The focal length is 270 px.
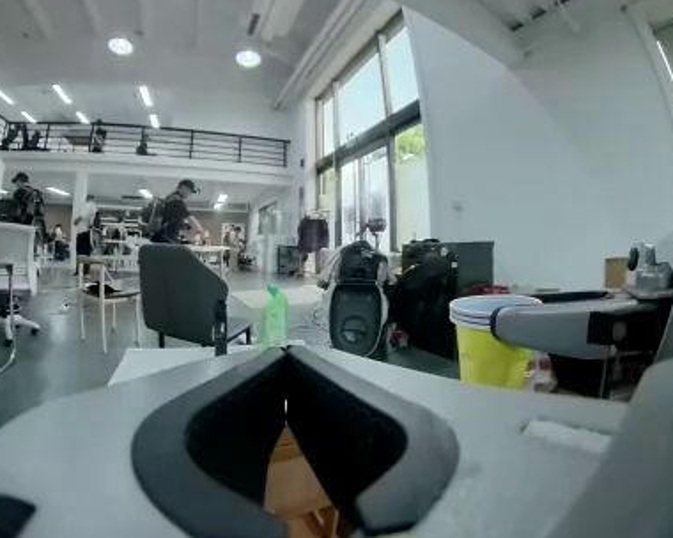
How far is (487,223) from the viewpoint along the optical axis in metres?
2.360

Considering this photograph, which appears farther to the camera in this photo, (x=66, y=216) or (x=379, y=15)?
(x=66, y=216)

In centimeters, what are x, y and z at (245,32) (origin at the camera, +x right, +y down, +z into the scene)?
(-182.5, -507.7, 411.2)

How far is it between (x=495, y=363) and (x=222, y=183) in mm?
6345

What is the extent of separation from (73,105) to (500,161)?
8420 mm

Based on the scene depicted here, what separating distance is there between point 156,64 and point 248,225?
183.01 inches

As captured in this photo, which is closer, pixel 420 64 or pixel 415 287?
pixel 415 287

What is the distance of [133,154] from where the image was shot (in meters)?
4.469

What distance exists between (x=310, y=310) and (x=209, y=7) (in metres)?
6.002

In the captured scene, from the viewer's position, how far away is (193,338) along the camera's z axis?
99.9 centimetres

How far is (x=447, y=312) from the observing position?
1.961 meters

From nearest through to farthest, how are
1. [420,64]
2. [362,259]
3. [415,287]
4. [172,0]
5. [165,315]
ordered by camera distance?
[165,315] < [362,259] < [415,287] < [420,64] < [172,0]

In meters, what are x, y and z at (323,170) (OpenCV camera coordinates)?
(-0.252, -2.125, 5.538)

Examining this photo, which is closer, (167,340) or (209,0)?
(167,340)

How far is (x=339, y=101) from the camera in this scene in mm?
4791

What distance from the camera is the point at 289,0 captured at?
308.5 cm

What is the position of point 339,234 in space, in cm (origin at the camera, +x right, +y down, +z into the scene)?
(5.9, -65.8, 516.5)

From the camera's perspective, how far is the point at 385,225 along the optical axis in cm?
288.7

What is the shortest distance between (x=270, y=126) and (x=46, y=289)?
5837mm

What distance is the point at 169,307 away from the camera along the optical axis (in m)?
0.971

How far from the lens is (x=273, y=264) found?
5940 millimetres

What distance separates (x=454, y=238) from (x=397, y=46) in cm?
303.8

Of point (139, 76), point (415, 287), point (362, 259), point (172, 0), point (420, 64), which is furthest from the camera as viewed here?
point (139, 76)
